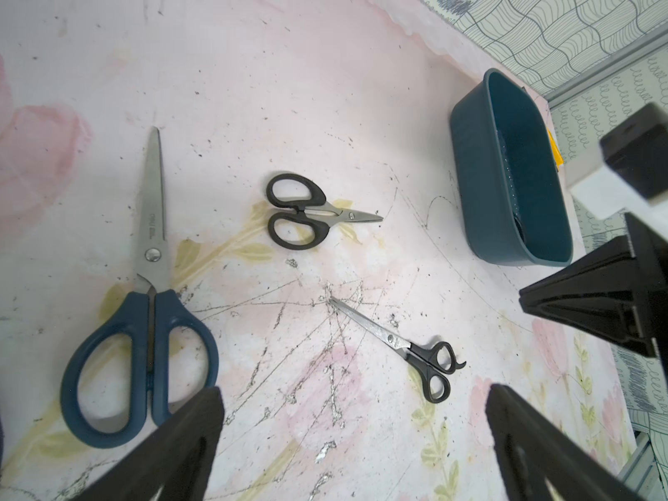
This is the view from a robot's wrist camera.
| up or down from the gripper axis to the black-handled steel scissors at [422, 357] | down |
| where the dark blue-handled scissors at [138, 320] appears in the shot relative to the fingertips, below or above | above |
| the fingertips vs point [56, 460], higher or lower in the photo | higher |
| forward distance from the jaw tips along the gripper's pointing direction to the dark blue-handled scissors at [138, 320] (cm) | 5.5 |
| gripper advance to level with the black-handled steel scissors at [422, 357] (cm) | 12.9 |
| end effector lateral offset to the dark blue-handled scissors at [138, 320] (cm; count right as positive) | -11.6 |
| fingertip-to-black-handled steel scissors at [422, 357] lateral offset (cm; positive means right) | +6.4 |
